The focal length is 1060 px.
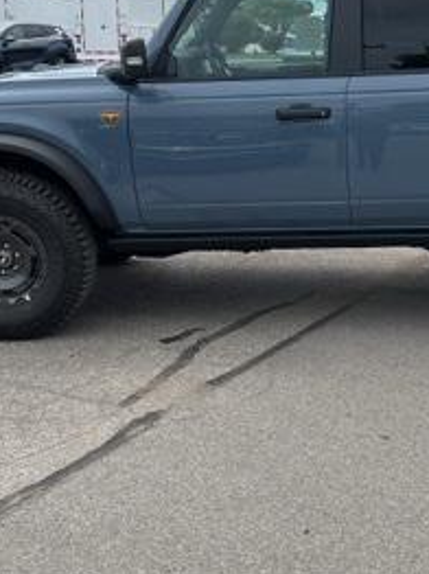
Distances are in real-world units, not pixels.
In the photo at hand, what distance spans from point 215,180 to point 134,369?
1.05 m

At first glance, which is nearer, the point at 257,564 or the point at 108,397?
the point at 257,564

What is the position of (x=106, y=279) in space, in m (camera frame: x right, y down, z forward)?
(-0.70, -0.05, 6.99)

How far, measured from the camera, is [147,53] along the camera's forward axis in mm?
5321

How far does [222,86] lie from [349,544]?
109 inches

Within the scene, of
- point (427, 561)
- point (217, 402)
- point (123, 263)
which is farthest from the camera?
point (123, 263)

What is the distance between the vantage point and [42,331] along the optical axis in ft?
18.6

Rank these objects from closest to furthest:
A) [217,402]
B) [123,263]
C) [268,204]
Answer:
[217,402] < [268,204] < [123,263]

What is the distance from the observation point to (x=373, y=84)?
5.18 meters

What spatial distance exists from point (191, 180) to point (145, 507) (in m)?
2.22

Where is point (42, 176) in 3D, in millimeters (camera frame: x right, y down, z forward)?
(-889, -579, 5588)

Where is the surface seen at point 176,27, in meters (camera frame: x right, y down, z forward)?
(-0.19, -1.32, 5.35)

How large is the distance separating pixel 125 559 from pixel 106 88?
288 cm

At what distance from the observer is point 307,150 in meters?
5.26

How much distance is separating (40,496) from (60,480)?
13 cm

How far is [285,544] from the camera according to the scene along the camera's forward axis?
3285 millimetres

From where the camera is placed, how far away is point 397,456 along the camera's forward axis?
390cm

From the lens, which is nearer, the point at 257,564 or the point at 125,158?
the point at 257,564

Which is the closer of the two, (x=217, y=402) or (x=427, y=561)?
(x=427, y=561)

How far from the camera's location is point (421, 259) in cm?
721

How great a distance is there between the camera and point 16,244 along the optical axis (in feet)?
18.4

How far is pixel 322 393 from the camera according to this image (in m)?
4.61

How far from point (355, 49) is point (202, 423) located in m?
2.11
